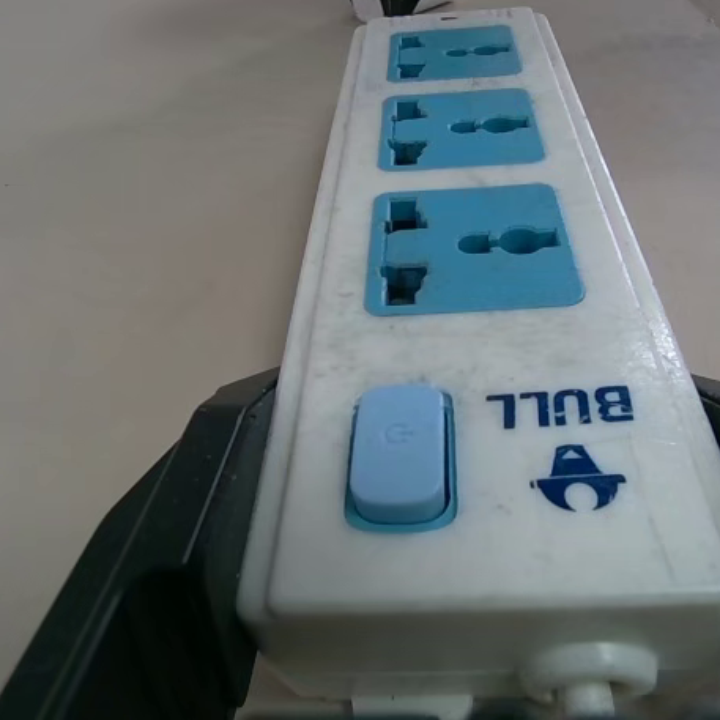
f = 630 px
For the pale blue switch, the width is 11 millimetres.
